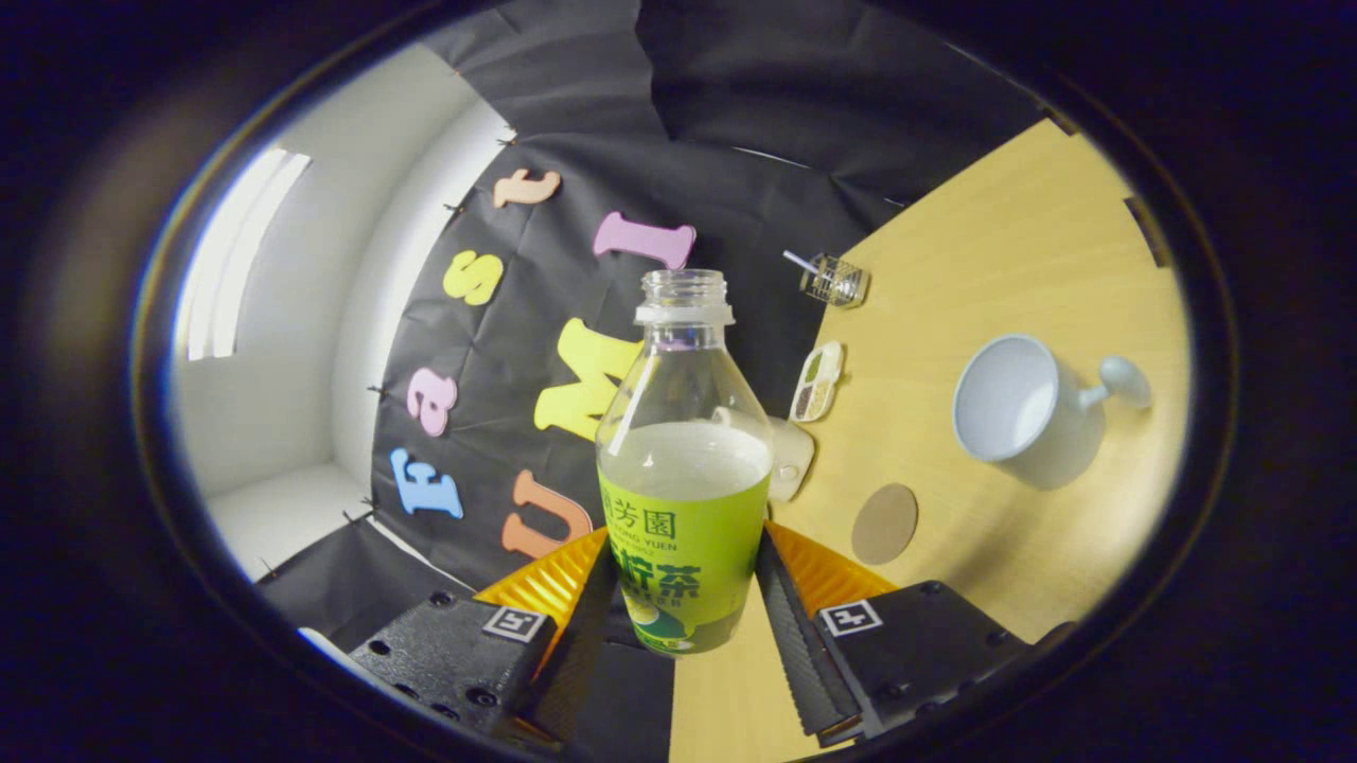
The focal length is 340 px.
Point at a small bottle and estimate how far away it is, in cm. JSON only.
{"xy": [685, 454], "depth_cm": 9.2}
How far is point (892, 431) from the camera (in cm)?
36.6
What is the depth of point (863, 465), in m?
0.397
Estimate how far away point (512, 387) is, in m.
0.890
